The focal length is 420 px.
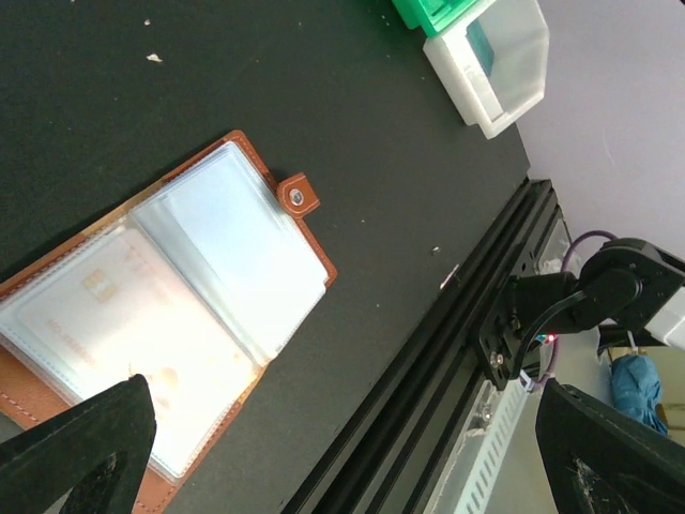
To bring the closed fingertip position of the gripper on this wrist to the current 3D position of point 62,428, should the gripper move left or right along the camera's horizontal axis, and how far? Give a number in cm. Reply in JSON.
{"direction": "left", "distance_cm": 4.7}

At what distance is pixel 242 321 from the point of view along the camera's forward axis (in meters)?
0.203

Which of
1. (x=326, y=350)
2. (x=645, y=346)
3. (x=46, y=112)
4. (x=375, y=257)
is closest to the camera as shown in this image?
(x=46, y=112)

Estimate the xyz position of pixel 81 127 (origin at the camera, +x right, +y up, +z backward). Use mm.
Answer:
(-109, 55, -173)

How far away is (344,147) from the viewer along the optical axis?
0.979 ft

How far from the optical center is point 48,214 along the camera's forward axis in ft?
0.523

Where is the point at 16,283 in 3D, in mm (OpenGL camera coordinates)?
(-114, -8, -145)

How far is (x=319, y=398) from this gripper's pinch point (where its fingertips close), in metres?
0.155

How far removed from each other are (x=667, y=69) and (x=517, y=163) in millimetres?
216

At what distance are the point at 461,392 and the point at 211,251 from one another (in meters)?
0.256

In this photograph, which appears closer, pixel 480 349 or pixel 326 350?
pixel 326 350

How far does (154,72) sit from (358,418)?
0.738ft

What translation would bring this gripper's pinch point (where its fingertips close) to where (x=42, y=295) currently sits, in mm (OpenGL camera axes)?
(-107, 21, -51)

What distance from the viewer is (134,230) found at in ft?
0.571

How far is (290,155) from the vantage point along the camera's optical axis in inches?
10.18

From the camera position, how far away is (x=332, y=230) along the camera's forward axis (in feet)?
0.900

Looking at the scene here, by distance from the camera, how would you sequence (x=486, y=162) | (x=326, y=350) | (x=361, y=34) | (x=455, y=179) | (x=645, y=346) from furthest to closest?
(x=645, y=346) → (x=486, y=162) → (x=455, y=179) → (x=361, y=34) → (x=326, y=350)

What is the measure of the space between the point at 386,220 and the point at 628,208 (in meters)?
0.514

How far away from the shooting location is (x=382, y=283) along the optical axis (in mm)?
305

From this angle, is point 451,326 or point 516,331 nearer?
point 451,326

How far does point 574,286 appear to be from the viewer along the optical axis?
1.285 ft

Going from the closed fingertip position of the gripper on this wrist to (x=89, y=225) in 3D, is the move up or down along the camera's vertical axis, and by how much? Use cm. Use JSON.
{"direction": "up", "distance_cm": 4.7}

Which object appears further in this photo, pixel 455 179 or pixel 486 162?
pixel 486 162

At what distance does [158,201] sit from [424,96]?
300 millimetres

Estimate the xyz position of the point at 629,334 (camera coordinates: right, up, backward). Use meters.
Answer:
(0.478, -0.123, -0.694)

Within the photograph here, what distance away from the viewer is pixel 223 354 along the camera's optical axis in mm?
193

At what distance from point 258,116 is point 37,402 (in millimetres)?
177
